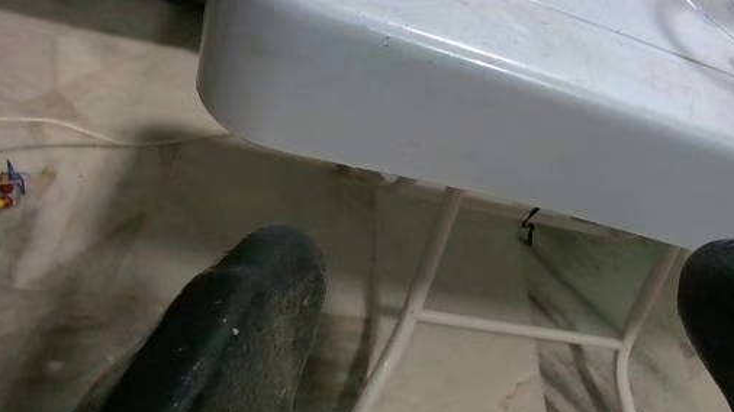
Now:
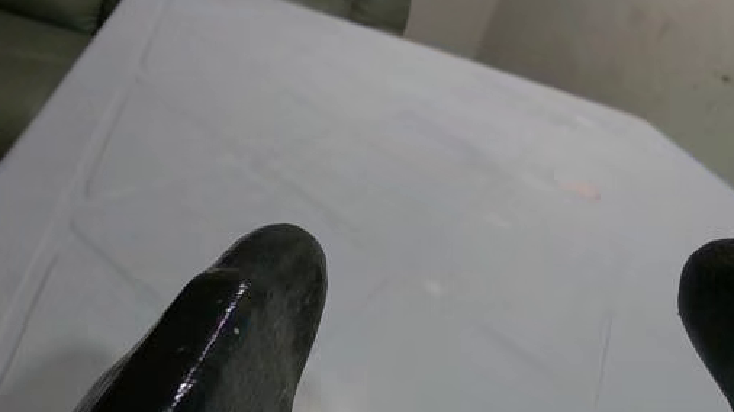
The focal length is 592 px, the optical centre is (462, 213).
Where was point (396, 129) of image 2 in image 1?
out of view
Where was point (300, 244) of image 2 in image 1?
on the gripper
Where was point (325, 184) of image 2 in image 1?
out of view
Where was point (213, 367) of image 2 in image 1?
on the gripper
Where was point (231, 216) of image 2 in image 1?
out of view
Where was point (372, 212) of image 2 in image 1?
out of view
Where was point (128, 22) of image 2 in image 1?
out of view
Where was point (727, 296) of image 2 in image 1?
on the gripper
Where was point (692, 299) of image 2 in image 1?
on the gripper
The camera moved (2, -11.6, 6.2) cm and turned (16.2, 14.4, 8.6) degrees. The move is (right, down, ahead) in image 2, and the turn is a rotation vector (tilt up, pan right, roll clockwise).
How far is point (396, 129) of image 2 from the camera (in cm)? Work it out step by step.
In image 1: out of view, so can't triangulate
Depth ~ 49.2 cm
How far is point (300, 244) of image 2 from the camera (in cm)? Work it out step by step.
In image 1: it moves with the camera, so can't triangulate
Depth ~ 9.5 cm
